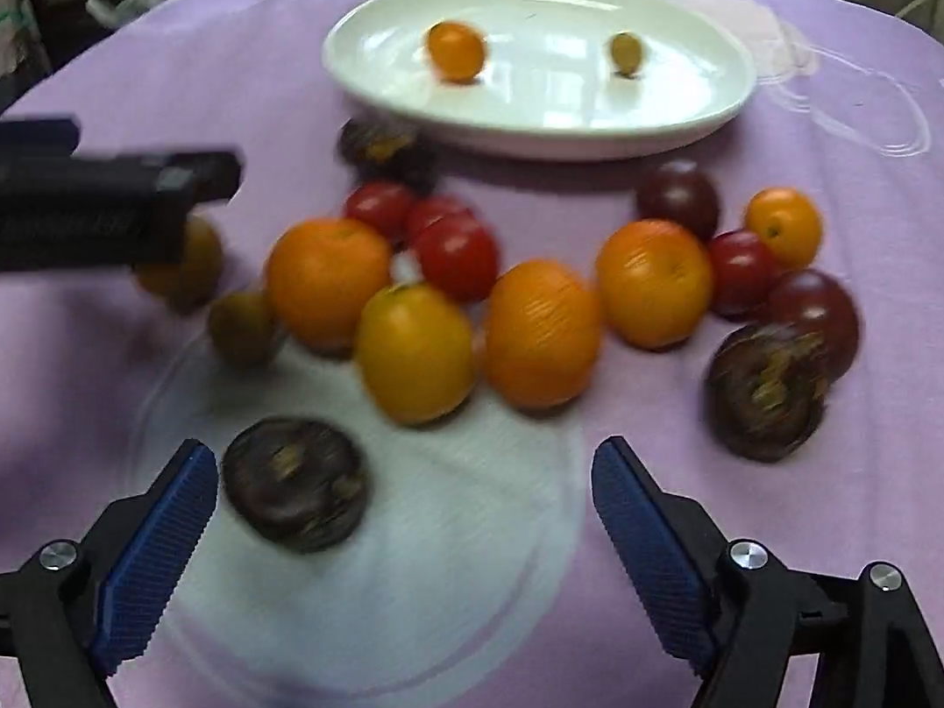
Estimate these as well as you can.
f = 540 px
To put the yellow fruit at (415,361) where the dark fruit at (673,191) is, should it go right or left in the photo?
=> right
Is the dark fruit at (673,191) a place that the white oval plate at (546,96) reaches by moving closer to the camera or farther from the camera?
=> closer
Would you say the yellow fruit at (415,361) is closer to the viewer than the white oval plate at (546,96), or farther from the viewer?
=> closer
